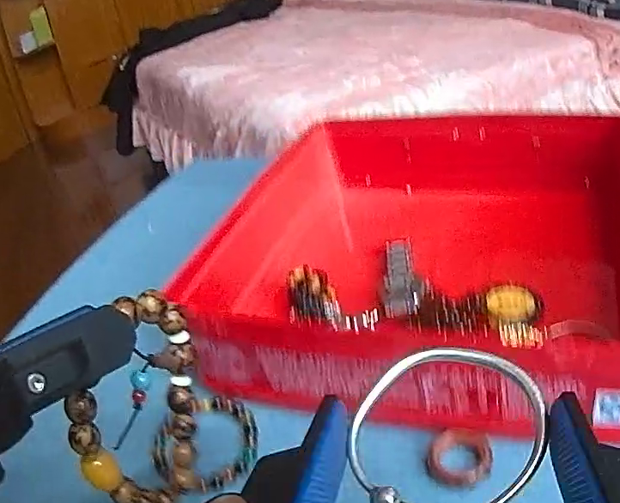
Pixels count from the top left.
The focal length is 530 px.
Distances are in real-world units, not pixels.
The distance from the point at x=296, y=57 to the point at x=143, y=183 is 1.263 metres.
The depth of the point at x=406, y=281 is 0.311 metres.
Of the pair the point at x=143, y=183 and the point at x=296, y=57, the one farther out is the point at x=143, y=183.
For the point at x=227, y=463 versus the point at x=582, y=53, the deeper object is the point at x=582, y=53.
